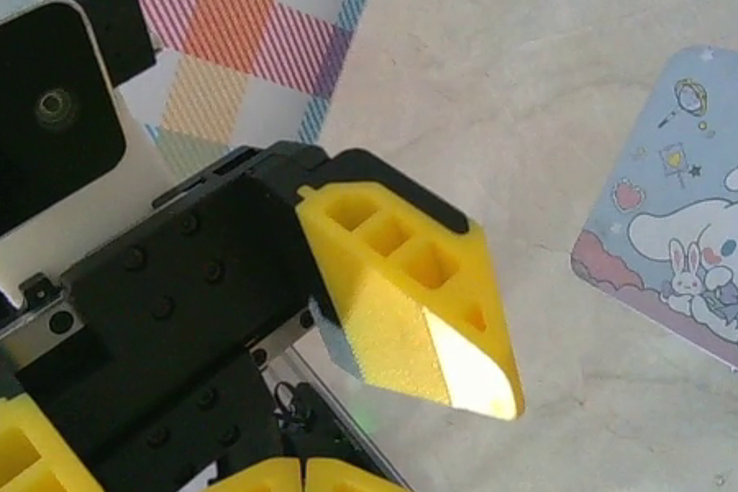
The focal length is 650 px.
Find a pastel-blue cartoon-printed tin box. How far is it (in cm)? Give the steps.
Location: (702, 233)
Opposite edges: (698, 48), (698, 343)
Apparent size = 343 − 48 = 295 px
Actual size ≈ 14.2 cm
Distance from the camera = focal length × actual size / apparent size = 650 × 14.2 / 295 = 31.3 cm
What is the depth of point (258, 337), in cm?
18.5
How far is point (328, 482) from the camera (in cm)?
8.3
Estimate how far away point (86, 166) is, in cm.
13.6
